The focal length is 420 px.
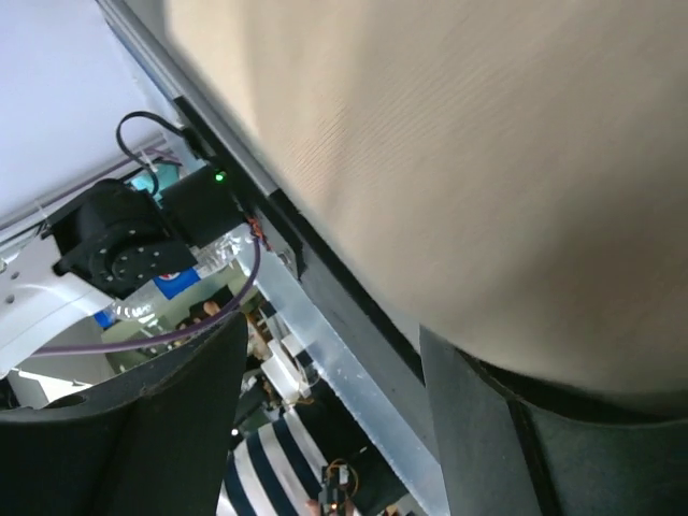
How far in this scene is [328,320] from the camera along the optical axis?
1.369 feet

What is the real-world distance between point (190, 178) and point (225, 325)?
0.928ft

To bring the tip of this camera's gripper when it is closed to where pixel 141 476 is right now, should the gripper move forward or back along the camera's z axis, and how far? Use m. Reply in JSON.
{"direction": "back", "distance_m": 0.082}

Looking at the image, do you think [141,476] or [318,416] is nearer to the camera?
[141,476]

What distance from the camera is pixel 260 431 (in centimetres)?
106.0

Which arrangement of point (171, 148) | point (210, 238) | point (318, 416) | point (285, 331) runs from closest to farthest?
1. point (210, 238)
2. point (171, 148)
3. point (285, 331)
4. point (318, 416)

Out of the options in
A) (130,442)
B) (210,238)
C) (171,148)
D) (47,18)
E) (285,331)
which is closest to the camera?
(130,442)

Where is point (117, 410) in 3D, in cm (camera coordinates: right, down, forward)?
(-3.5, 2.3, 6.5)

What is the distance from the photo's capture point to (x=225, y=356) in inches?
4.53

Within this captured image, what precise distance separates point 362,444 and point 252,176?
88.4 cm

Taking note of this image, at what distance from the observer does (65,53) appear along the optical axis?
0.510 m

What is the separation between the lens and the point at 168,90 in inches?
17.43

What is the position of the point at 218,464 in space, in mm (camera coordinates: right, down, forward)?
(-33, 54, 110)

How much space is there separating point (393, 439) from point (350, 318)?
246mm

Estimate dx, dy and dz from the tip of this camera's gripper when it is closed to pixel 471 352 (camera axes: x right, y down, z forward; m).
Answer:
(0.033, 0.001, -0.052)

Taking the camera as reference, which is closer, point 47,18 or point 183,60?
point 183,60

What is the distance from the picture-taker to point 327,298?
1.225 feet

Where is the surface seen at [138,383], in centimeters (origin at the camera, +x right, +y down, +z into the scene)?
(-4.1, 2.4, 8.3)

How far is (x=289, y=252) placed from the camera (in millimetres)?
366

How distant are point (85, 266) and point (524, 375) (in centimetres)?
33.5

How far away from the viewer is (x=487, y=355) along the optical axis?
0.303ft

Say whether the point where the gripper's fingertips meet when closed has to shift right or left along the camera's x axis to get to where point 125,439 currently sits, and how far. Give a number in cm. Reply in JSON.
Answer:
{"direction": "left", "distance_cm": 2.9}

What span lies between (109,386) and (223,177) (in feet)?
1.035

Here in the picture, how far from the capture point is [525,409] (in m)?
0.068

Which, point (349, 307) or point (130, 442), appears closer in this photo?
point (130, 442)

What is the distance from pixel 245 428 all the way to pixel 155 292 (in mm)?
544

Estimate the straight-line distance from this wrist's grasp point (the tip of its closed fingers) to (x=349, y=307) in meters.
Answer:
0.186
